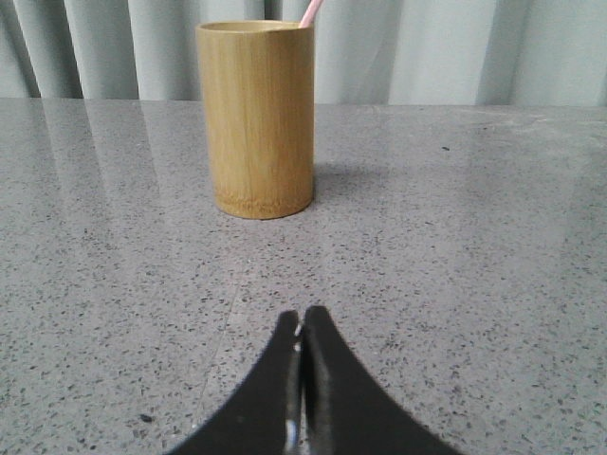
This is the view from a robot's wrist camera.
- How far is the surface at (66,191) from where the picture was taken, in inches?
= 15.2
- How far is the surface at (151,118) from where the picture was taken, in inches?
= 23.2
- How far is the surface at (242,402) from where the picture was taken, in inches?
= 3.0
- How far is the surface at (104,319) from where the picture was taken, in inches?
= 9.5
- How far is the surface at (264,303) from where the picture was taken, in inches?
= 10.0
- How far is the surface at (326,285) from where the picture was taken, in inches?
= 10.6
- What's the range from the camera to the surface at (158,38), in inches?
= 25.4
